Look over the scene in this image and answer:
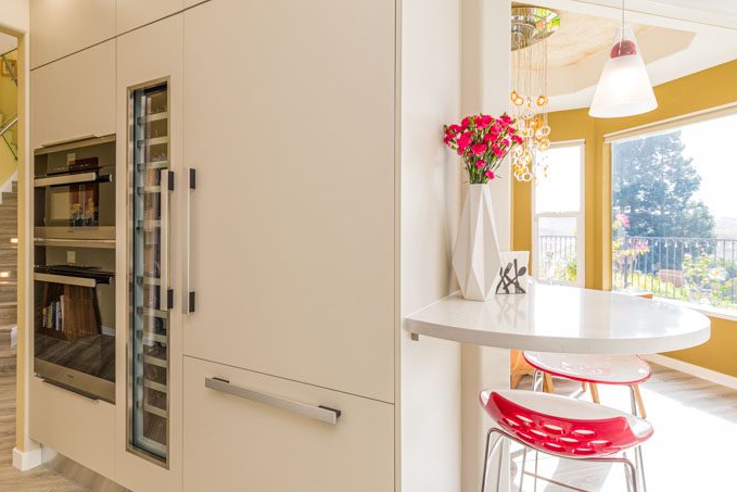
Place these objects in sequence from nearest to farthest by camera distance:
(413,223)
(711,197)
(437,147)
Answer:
(413,223), (437,147), (711,197)

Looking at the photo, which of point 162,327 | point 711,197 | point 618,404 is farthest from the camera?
point 711,197

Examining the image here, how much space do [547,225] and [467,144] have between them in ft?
16.4

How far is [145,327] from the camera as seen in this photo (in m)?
2.13

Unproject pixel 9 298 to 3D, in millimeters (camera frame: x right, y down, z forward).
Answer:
(-3603, 523, 4693)

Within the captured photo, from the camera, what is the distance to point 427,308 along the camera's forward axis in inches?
61.7

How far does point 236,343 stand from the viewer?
1.76 metres

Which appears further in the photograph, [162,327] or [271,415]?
[162,327]

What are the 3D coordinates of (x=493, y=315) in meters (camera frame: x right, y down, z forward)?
(0.37, 0.21, 1.46)

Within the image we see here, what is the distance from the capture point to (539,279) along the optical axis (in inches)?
249

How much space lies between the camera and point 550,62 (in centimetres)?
521

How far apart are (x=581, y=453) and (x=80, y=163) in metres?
2.46

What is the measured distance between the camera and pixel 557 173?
613cm

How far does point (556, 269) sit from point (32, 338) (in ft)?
18.1

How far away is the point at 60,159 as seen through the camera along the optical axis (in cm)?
246

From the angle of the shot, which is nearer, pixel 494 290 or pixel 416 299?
pixel 416 299

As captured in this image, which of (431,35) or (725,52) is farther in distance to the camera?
(725,52)

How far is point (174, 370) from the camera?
6.51 ft

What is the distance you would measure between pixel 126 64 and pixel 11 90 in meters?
5.41

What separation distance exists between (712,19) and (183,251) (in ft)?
9.84

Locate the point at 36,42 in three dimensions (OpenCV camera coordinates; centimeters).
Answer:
(-182, -111, 255)

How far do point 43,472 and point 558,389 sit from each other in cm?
364

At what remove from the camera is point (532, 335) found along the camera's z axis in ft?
3.99
